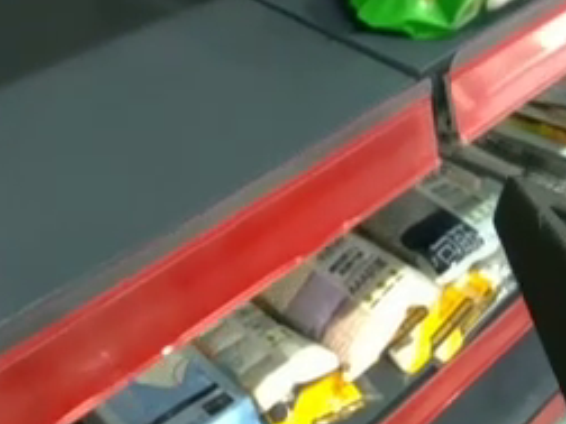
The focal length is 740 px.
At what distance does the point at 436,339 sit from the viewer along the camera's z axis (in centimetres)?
79.2

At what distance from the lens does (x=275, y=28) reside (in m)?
0.44

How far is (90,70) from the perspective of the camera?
397 millimetres

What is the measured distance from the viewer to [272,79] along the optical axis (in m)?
0.40

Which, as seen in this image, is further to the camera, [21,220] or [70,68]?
[70,68]

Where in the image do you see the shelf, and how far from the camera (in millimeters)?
(120, 108), 369 millimeters

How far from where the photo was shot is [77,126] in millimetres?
355

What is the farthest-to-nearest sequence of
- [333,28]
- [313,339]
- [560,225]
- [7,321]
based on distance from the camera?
1. [313,339]
2. [333,28]
3. [7,321]
4. [560,225]

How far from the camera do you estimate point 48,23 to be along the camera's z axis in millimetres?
436

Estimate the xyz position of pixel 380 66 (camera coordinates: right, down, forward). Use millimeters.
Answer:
(51, -79, 417)

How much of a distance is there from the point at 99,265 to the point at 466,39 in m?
0.26

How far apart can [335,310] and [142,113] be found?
1.468ft

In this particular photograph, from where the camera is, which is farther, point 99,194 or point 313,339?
point 313,339

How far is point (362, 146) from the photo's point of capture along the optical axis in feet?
1.23

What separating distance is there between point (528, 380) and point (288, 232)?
1014 mm

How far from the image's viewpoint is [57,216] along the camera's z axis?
304 millimetres

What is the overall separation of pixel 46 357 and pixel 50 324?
0.042ft

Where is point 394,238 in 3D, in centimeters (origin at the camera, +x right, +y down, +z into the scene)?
(11.3, 2.9, 80.5)
